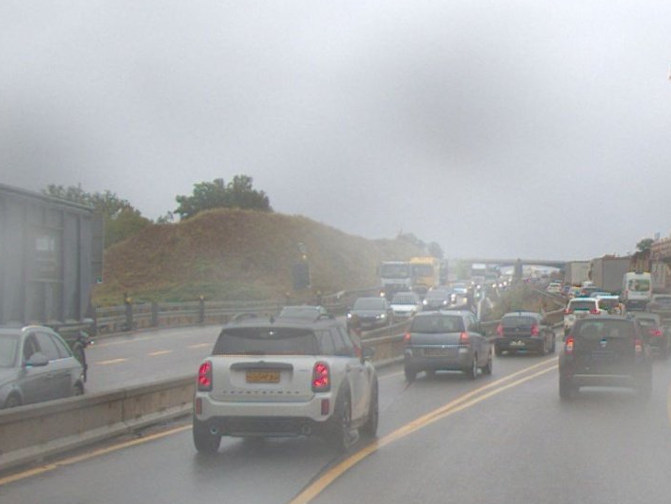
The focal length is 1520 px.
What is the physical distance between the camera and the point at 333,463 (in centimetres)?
1727

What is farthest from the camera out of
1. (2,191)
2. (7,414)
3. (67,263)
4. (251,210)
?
(67,263)

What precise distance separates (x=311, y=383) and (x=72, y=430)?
318 cm

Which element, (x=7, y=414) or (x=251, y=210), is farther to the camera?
(x=251, y=210)

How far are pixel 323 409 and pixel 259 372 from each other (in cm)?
81

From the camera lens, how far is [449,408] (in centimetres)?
2662

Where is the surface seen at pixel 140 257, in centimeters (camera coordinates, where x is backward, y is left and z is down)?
(-1734, 214, 7)

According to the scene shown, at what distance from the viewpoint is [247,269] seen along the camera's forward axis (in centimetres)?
1744

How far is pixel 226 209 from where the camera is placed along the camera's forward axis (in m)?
17.5

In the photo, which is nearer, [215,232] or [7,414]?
[7,414]

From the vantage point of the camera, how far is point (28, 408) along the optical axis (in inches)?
671

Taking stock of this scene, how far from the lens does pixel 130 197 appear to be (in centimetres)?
1726

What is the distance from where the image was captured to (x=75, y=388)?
20.5 m

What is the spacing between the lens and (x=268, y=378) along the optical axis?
17364 millimetres

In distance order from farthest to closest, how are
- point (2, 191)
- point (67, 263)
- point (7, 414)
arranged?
1. point (67, 263)
2. point (2, 191)
3. point (7, 414)

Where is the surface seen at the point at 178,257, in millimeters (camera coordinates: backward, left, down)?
(-17517, 1746, 66)

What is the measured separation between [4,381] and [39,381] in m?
0.38

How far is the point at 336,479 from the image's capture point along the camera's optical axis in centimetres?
1533

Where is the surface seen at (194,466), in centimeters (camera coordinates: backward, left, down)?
(-1726, 156, 229)

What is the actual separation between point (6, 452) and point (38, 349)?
15.7ft

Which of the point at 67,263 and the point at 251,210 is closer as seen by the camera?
the point at 251,210

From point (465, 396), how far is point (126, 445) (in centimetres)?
1191

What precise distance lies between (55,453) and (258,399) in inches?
90.0
